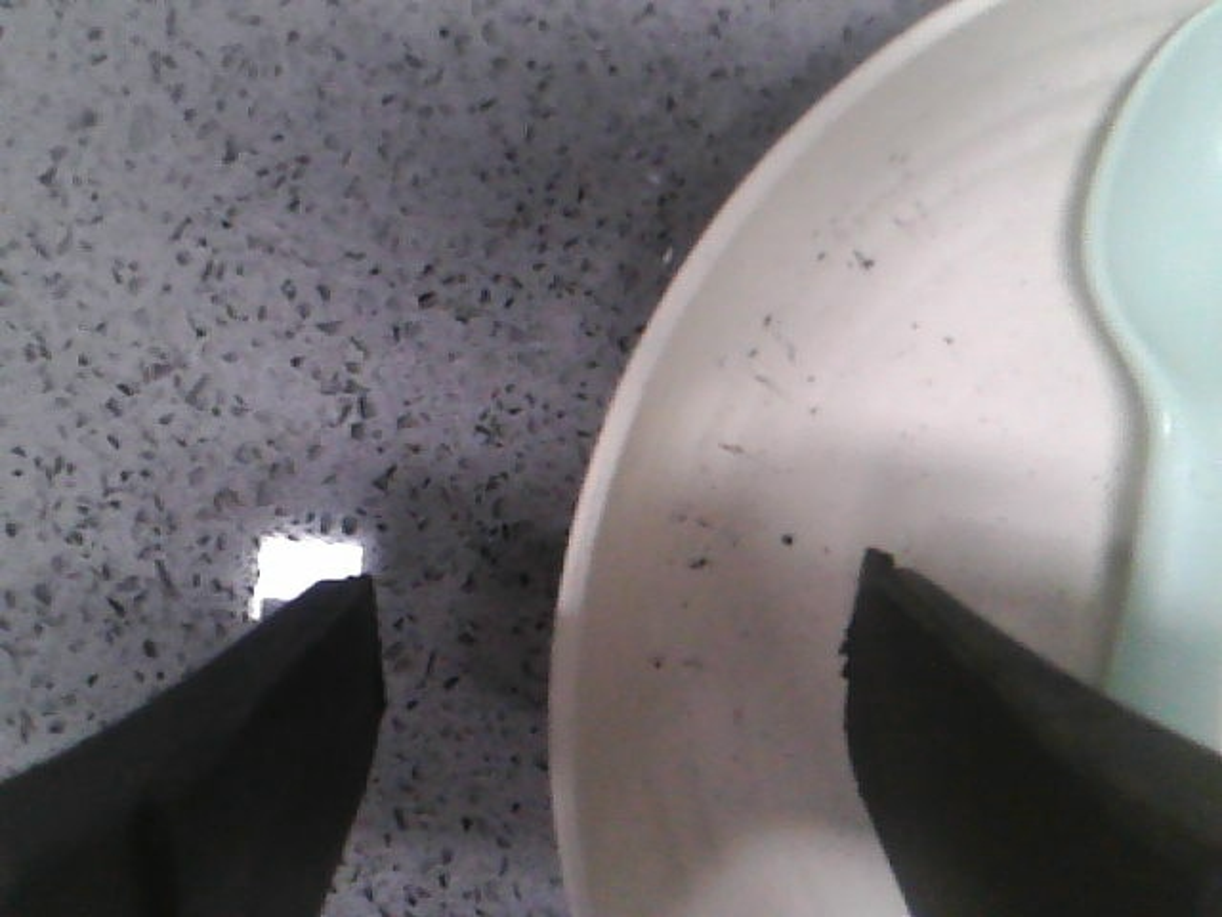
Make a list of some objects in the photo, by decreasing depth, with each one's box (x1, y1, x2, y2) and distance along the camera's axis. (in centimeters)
light green spoon: [1085, 4, 1222, 749], 14.0 cm
white plate: [552, 0, 1201, 917], 13.9 cm

